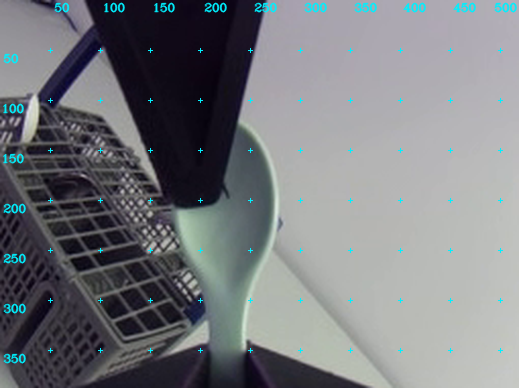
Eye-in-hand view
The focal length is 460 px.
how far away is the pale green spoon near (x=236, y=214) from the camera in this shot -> 108 mm.
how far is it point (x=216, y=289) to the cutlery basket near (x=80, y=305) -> 172 mm.
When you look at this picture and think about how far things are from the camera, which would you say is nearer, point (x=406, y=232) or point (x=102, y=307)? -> Point (x=102, y=307).
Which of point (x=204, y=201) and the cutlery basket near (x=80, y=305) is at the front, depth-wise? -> Point (x=204, y=201).
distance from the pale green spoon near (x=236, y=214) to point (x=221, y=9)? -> 47 mm.
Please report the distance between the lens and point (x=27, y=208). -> 262 mm.
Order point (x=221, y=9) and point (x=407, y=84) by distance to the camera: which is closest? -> Point (x=221, y=9).
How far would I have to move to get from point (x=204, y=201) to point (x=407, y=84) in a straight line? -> 659 mm.
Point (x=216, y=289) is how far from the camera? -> 105 mm.
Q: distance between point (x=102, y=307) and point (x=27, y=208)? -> 79 mm.
